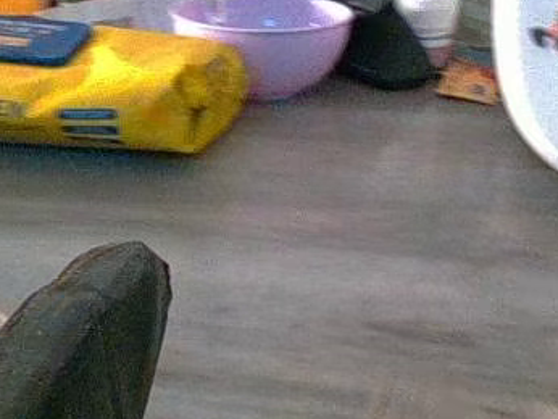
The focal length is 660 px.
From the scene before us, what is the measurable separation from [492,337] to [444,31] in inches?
14.73

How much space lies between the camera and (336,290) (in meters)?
0.288

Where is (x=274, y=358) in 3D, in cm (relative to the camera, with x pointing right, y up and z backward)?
(-0.1, -5.7, -24.7)

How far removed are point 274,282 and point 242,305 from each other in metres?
0.022

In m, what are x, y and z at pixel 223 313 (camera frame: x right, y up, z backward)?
(-0.023, -0.043, -0.272)

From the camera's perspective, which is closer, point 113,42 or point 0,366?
point 0,366

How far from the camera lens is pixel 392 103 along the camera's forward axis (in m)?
0.502

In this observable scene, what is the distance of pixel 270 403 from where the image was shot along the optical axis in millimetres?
227

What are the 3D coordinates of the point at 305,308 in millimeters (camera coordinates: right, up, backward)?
(11, -42, -276)

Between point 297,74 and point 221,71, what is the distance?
90mm

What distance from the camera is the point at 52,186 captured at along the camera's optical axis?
377 mm

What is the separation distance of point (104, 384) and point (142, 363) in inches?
0.55

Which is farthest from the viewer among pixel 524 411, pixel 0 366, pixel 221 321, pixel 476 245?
pixel 476 245

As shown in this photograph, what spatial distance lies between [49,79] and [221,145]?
0.109m

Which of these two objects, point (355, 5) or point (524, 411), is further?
point (355, 5)

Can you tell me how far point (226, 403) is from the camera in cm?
22.7

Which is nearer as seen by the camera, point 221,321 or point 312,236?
point 221,321

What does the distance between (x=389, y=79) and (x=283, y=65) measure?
98 mm

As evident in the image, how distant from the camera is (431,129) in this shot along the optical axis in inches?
17.95

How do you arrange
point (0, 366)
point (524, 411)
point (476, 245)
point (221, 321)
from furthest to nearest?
point (476, 245) > point (221, 321) > point (524, 411) > point (0, 366)

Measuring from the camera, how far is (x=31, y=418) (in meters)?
0.061

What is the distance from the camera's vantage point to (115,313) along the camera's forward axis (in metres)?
0.078

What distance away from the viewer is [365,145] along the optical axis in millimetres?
432
